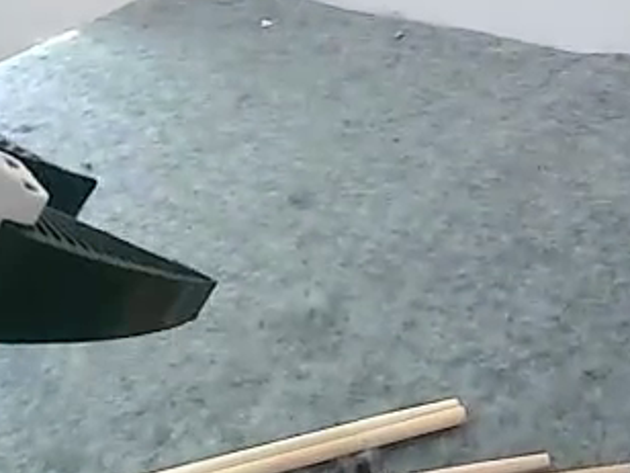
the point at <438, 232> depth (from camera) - 37.3 cm
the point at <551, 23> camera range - 56.3 cm
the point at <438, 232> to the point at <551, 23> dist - 24.8 cm
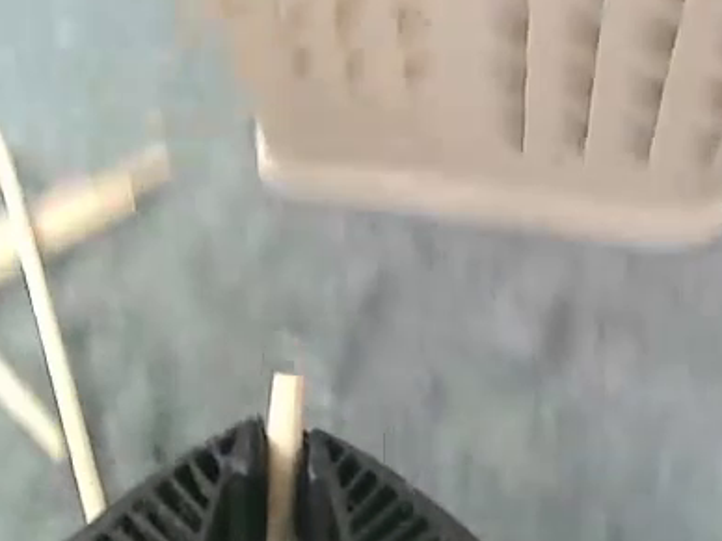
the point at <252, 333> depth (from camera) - 25.0 cm
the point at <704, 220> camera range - 21.5 cm
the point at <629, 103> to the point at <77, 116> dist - 22.0 cm
